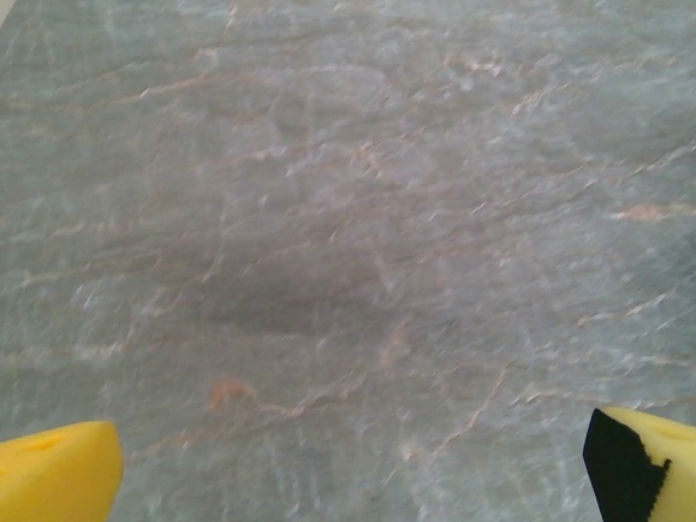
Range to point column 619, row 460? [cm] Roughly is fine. 8 centimetres
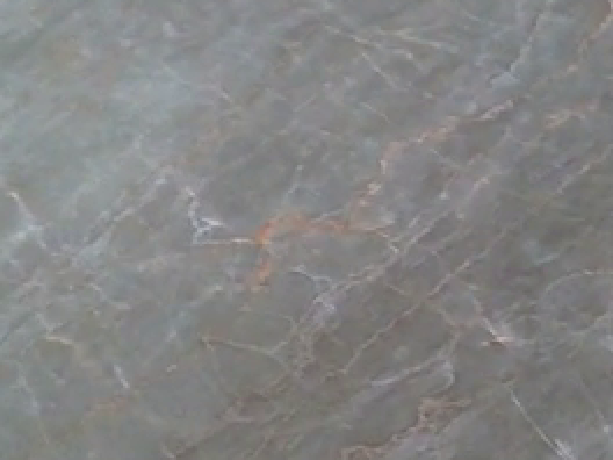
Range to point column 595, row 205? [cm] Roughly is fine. 26 centimetres
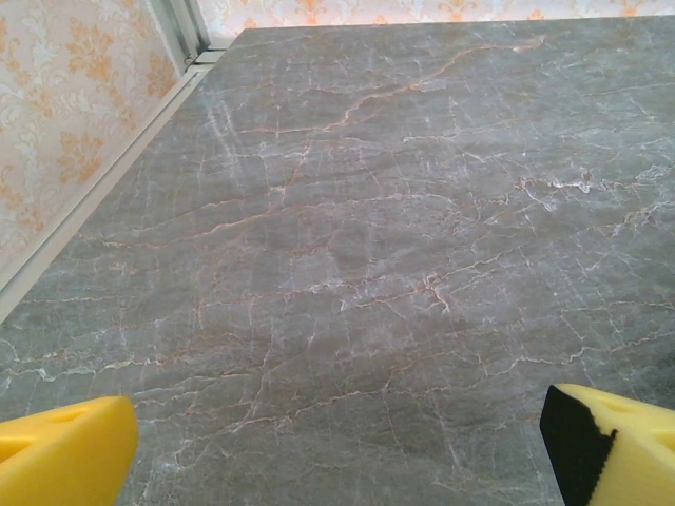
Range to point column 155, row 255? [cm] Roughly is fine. 24 centimetres
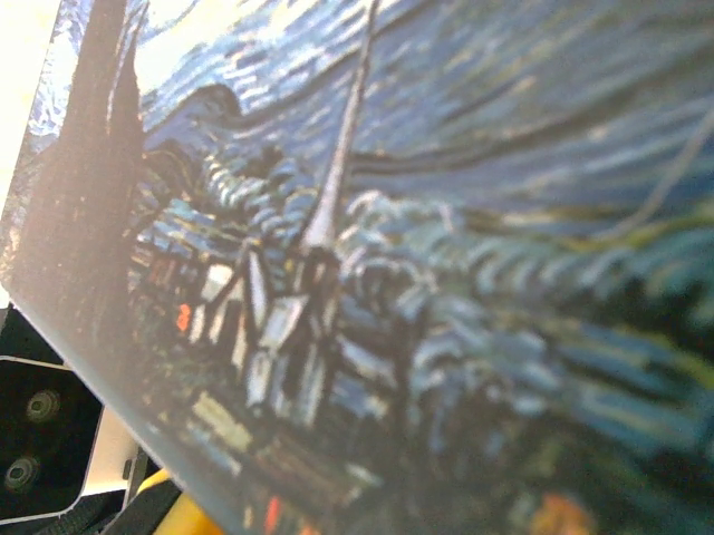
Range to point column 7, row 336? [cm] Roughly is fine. 12 centimetres
